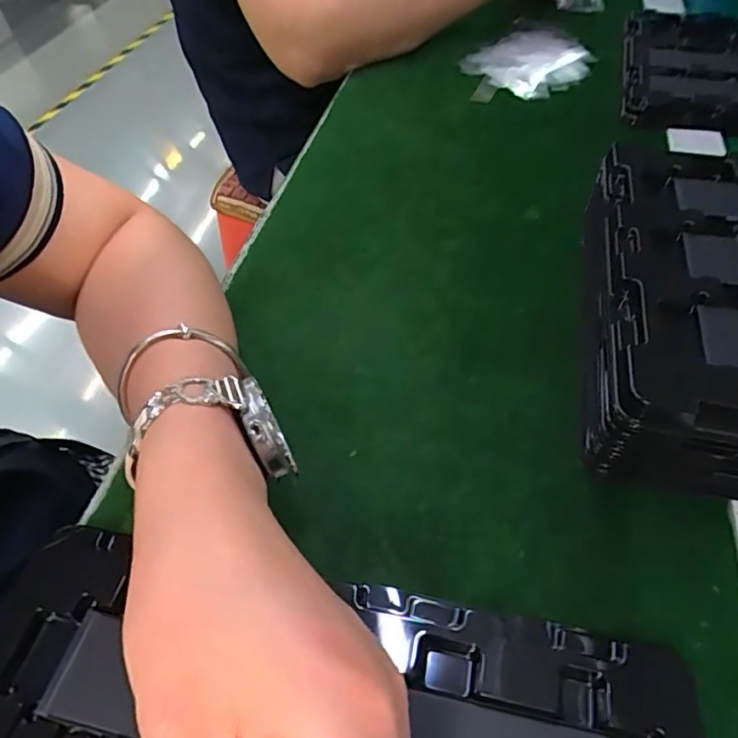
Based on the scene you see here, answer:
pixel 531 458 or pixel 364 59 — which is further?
pixel 364 59

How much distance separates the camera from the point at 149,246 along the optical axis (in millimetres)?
296

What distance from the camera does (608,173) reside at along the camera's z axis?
1.106 feet

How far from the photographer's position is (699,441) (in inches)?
8.56

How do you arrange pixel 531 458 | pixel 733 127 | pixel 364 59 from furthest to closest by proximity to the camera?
1. pixel 364 59
2. pixel 733 127
3. pixel 531 458

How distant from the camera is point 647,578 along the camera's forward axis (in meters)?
0.229

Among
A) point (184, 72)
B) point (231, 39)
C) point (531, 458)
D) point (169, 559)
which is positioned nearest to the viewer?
point (169, 559)

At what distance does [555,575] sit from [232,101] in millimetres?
734

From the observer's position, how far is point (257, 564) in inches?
5.94

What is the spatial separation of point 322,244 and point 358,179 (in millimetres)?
93

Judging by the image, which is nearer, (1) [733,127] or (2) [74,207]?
(2) [74,207]

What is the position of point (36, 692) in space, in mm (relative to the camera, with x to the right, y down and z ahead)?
(-131, 127, 211)

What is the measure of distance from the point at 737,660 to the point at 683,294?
0.154 metres

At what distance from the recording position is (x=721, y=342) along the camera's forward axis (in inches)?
9.24

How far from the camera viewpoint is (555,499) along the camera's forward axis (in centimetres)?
25.5

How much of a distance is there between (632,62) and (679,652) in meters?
0.483

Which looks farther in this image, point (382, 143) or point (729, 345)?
point (382, 143)

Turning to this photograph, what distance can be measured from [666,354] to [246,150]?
72.4cm

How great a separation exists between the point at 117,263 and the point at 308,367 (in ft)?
0.382

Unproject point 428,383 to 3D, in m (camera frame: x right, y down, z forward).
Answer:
(0.033, 0.008, 0.303)

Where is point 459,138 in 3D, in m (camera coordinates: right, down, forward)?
(0.076, -0.194, 0.451)

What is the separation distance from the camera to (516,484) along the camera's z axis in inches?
10.29

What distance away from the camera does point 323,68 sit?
54.9 centimetres
